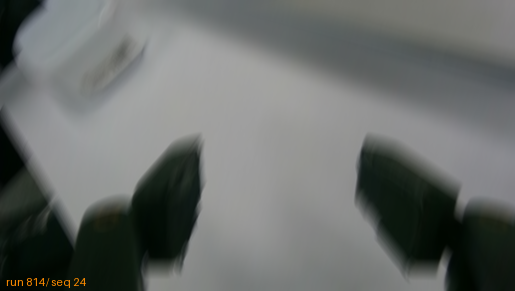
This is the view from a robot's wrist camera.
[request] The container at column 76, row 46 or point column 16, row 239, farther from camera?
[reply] Point column 16, row 239 is more distant.
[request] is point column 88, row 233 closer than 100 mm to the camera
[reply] Yes
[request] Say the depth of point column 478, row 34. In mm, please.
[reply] Estimated at 178 mm.
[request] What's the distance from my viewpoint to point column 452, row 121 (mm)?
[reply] I'd say 174 mm.
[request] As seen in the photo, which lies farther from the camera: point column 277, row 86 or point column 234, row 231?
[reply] Looks like point column 277, row 86.
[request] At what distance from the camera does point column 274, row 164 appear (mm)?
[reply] Looks like 207 mm.
